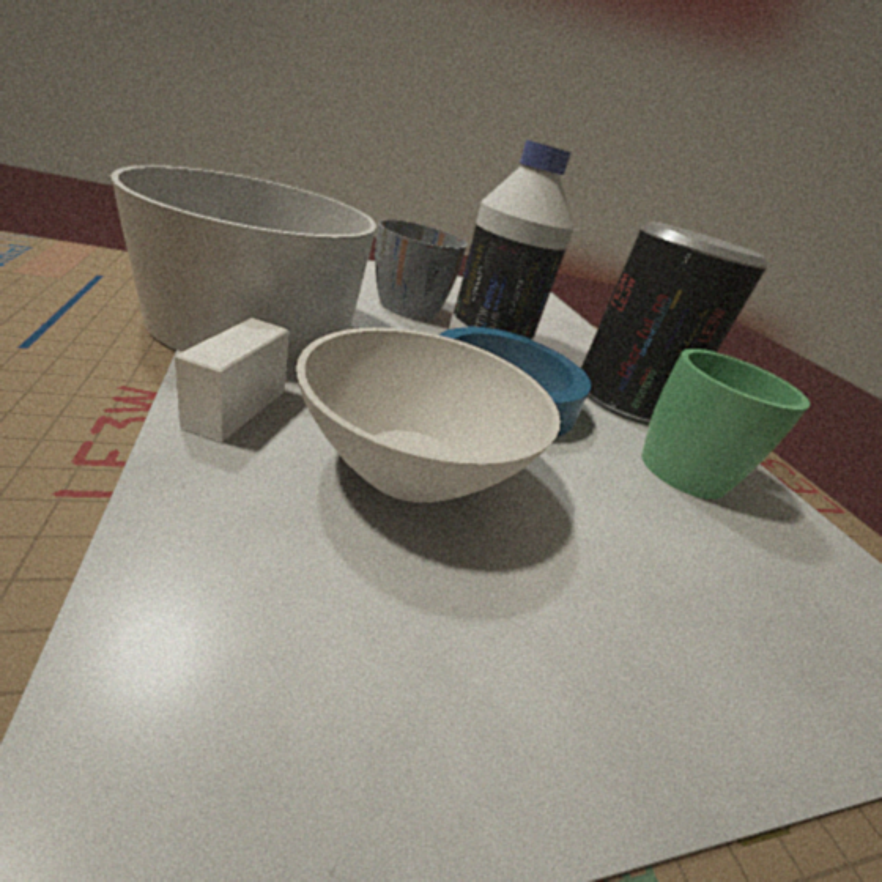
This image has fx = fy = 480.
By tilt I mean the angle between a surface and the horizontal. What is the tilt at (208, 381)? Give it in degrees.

Roughly 90°

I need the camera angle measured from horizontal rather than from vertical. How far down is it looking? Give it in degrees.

Roughly 32°

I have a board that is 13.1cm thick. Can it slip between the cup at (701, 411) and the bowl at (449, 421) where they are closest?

No

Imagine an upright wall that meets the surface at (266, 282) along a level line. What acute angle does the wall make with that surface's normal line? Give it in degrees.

Roughly 85°

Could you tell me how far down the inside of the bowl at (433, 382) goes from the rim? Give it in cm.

Roughly 4.0cm

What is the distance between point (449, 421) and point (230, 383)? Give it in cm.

Roughly 10.0cm

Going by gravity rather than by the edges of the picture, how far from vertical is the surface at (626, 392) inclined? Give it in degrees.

Roughly 0°

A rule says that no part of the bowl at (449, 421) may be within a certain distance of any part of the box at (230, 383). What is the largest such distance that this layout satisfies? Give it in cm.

Roughly 2.5cm

